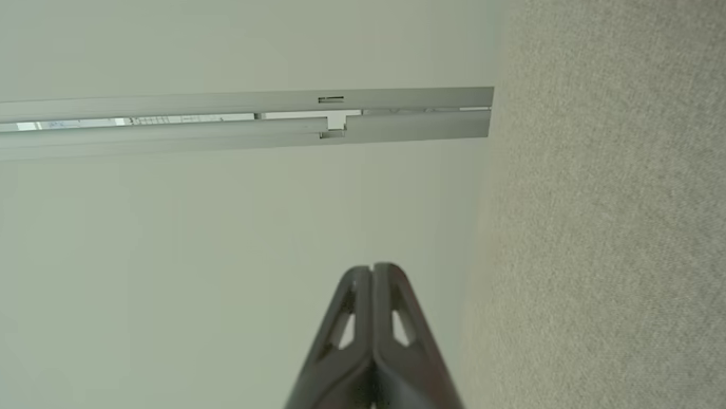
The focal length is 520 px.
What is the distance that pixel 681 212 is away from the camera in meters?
0.185

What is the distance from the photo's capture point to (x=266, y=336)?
87.0 centimetres

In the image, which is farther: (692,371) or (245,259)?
(245,259)

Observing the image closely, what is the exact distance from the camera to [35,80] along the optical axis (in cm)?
64.1

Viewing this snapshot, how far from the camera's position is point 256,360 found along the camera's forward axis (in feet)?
2.938

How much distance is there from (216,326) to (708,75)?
80.5 cm

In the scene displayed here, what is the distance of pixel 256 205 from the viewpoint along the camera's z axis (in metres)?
0.747

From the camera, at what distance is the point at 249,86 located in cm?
66.7

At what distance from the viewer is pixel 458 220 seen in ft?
2.593

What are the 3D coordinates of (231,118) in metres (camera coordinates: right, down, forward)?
(-0.173, -0.112, 0.687)

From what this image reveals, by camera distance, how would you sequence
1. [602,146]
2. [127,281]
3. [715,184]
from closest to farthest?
[715,184]
[602,146]
[127,281]

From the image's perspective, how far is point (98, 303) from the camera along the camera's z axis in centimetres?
80.6

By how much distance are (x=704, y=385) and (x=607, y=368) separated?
0.059 meters

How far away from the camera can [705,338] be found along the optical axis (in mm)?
173

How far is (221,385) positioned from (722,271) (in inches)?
35.20

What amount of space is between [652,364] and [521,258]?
13.1 cm

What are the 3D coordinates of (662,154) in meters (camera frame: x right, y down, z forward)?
(0.111, -0.018, 0.194)

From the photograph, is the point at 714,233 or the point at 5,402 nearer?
the point at 714,233

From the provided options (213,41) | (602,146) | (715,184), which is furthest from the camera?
(213,41)

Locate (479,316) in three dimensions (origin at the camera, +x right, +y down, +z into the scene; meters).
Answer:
(0.099, 0.096, 0.436)

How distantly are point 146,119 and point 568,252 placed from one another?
58.1cm

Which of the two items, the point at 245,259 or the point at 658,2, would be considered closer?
the point at 658,2

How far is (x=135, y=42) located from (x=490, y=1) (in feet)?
1.415
